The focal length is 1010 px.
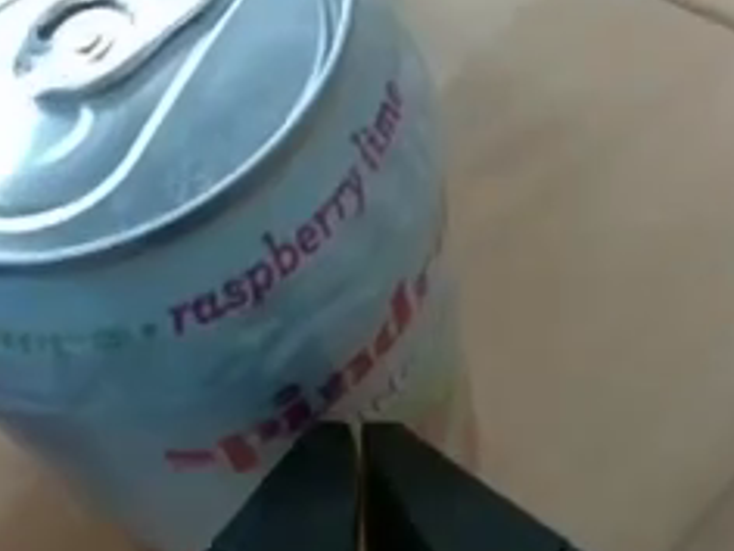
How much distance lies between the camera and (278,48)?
3.79 inches

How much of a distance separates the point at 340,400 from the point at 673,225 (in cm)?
13.0

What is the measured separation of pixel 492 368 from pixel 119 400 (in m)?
0.12

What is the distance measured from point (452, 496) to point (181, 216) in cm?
3.3

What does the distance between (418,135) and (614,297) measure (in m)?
0.12

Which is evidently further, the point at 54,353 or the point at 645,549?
the point at 645,549

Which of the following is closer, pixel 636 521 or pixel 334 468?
pixel 334 468

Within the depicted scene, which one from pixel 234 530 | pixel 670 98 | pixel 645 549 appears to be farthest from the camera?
pixel 670 98

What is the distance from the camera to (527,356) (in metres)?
0.21

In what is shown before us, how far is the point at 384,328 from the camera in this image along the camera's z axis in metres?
0.11

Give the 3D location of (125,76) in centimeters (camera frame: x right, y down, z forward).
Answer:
(-2.3, -1.9, 9.6)

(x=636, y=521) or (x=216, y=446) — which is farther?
(x=636, y=521)

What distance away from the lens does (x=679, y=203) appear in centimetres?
22.1

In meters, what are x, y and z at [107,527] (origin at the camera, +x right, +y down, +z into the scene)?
(-0.052, 0.051, 0.198)

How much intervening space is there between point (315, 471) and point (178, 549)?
5.2 centimetres

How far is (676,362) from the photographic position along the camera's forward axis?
20.2cm

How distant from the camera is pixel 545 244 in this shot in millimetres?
220

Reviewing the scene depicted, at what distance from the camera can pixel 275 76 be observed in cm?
9.5

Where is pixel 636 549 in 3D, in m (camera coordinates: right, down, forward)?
(0.048, 0.049, 0.184)

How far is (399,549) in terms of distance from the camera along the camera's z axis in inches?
3.30

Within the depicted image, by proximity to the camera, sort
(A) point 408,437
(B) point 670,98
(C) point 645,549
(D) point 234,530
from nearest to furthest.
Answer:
(D) point 234,530
(A) point 408,437
(C) point 645,549
(B) point 670,98

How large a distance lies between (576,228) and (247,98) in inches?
5.47

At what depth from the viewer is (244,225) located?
90 millimetres
